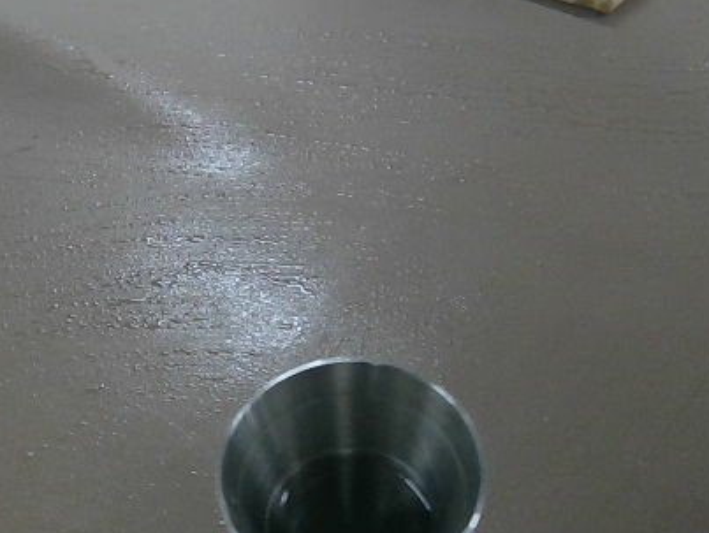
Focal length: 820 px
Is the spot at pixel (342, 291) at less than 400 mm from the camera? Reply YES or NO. YES
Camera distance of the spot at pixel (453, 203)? 364 mm
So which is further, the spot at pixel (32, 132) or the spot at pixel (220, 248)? the spot at pixel (32, 132)
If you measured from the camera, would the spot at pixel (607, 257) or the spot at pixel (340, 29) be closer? the spot at pixel (607, 257)
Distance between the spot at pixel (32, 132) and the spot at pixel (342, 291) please 190 mm
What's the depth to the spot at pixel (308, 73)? 438 mm
